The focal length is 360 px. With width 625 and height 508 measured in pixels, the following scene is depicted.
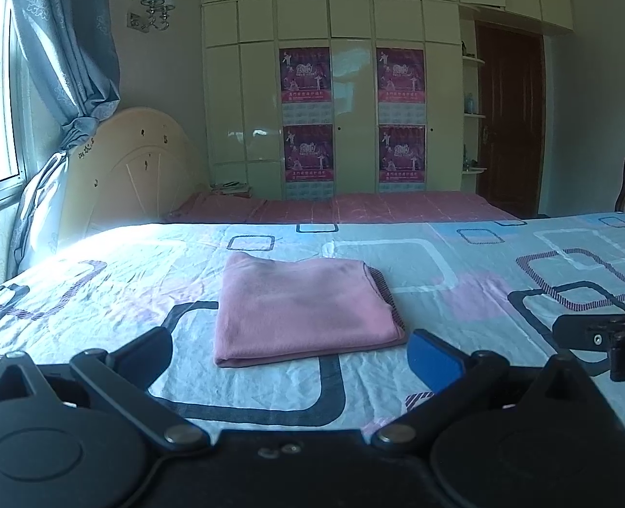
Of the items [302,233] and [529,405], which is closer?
[529,405]

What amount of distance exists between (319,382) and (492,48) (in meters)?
3.632

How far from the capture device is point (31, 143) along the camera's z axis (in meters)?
0.873

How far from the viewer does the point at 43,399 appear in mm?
58

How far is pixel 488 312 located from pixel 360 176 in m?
2.403

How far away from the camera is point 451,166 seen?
279.0 cm

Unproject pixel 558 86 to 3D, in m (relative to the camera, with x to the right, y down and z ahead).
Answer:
(2.548, -1.678, 2.767)

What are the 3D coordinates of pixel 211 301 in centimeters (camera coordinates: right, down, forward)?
(-16.3, 7.7, 56.7)

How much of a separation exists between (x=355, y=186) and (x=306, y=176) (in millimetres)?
401

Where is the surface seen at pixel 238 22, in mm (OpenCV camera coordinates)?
(-544, -1773, 2322)

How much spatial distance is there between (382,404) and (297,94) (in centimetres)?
261.4

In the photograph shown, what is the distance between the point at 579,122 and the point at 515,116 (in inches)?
27.29

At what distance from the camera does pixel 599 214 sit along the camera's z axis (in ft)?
3.149

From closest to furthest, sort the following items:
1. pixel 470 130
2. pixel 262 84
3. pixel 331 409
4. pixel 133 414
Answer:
pixel 133 414, pixel 331 409, pixel 262 84, pixel 470 130

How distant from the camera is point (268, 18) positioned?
2319 millimetres

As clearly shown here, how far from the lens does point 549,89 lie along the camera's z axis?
2.884 m

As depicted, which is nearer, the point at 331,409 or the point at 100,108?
the point at 331,409

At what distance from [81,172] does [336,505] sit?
134.3cm

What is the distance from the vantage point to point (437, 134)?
106.10 inches

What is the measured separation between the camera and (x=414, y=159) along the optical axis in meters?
2.764

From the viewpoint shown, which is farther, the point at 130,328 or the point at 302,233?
the point at 302,233

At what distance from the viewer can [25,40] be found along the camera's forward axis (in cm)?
70.7

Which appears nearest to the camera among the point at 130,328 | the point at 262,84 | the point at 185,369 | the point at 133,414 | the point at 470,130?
the point at 133,414
